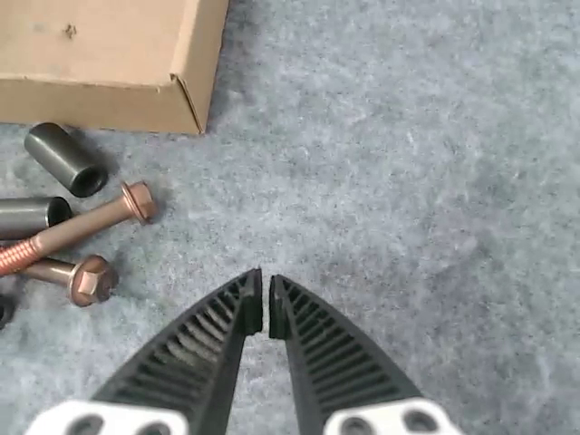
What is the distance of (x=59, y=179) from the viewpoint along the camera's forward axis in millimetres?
177

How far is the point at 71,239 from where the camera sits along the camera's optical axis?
0.543 feet

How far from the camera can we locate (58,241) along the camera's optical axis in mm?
163

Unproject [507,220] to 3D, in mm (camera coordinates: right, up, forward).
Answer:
(88, -1, 172)

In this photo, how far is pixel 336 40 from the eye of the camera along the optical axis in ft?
0.70

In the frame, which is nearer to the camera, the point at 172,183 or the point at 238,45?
the point at 172,183

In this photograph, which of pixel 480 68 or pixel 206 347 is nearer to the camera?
pixel 206 347

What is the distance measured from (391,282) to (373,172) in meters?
0.05

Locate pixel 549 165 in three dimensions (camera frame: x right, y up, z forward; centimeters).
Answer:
(11.0, 2.3, 18.0)

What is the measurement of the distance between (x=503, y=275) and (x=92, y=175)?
18.0 cm

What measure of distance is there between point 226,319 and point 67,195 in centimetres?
12.4

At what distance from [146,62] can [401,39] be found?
133mm

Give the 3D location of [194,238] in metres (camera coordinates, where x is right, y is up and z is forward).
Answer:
(-0.046, -0.009, 0.178)

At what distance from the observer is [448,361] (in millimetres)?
154

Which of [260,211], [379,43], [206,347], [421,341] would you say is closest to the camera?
[206,347]

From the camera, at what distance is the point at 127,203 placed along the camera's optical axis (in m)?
0.17

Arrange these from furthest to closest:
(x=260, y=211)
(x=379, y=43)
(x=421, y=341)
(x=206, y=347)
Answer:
1. (x=379, y=43)
2. (x=260, y=211)
3. (x=421, y=341)
4. (x=206, y=347)

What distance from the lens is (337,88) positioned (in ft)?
0.66

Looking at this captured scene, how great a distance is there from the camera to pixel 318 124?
19.6 centimetres

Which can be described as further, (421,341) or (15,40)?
(15,40)

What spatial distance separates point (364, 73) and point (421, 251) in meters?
0.09

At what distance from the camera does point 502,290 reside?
0.533ft

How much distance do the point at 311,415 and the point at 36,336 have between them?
0.14 m
